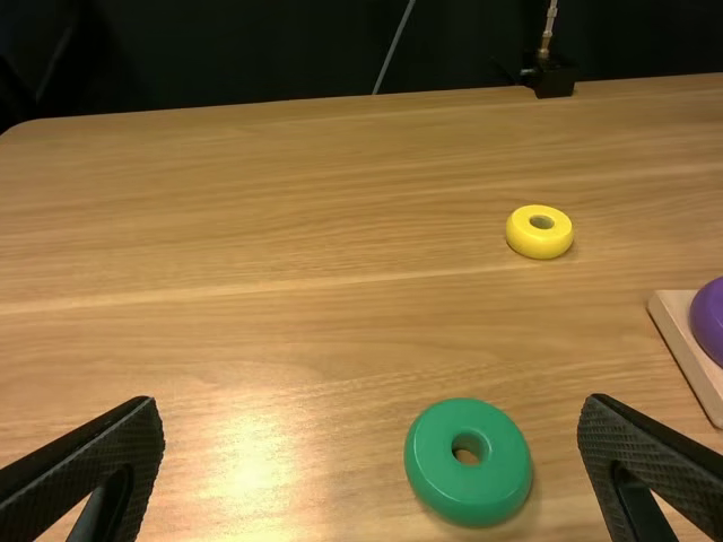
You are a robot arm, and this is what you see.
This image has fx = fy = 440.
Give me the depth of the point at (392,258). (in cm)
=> Approx. 33.1 centimetres
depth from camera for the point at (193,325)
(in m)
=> Approx. 0.288 metres
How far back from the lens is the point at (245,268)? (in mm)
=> Approx. 329 millimetres
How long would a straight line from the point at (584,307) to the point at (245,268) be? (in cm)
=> Approx. 23.7 centimetres
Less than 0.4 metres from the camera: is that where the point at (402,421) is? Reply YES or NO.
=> YES
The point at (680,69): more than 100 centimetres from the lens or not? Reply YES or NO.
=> NO
